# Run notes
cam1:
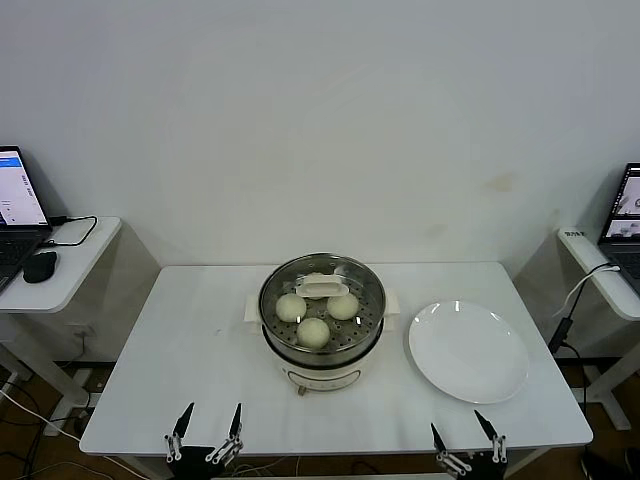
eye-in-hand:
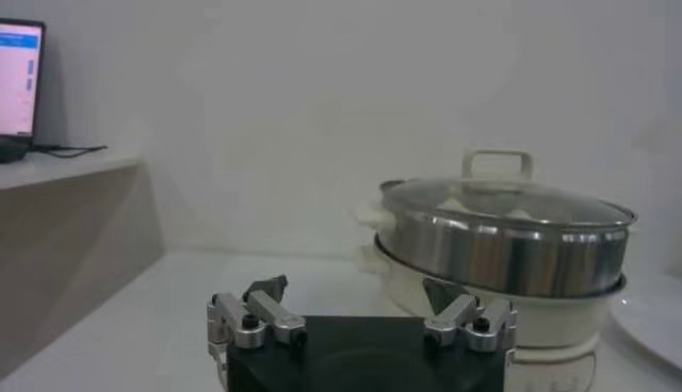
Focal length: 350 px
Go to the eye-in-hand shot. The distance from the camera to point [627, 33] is 27.9 in.
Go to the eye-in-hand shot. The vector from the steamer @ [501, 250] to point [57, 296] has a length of 38.7 in.
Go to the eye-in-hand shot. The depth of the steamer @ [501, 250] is 12.6 in.
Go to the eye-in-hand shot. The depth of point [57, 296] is 32.4 in.
